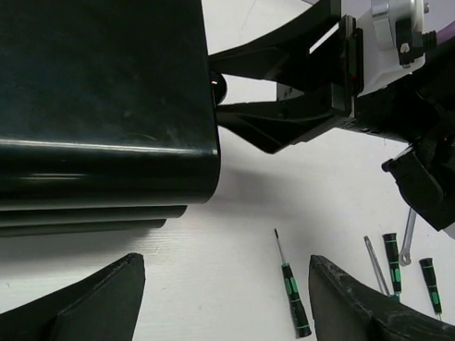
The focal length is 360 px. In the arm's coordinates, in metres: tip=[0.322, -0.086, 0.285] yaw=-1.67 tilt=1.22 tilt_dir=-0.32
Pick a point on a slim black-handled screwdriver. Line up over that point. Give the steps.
Slim black-handled screwdriver: at (299, 316)
Spot straight below the gripper: (102, 296)
Error right in the picture ≈ 0.245 m
Error up in the picture ≈ -0.017 m
Picture right, in the arm's axes = (cos(yaw), sin(yaw)) = (cos(-1.67), sin(-1.67)) = (-0.099, -0.995)
Picture up, in the arm's axes = (-sin(yaw), cos(yaw)) = (0.995, -0.099)
Move = error right * picture right + error up * picture up = 0.245 * (-0.099, -0.995) + (-0.017) * (0.995, -0.099) = (-0.041, -0.242) m
Goal = tip + move = (0.322, -0.086) + (-0.041, -0.242) = (0.281, -0.328) m
Distance to move = sqrt((-0.041)^2 + (-0.242)^2) = 0.245 m
Lined up to begin with (within 0.02 m)? 0.245 >= 0.02, so no
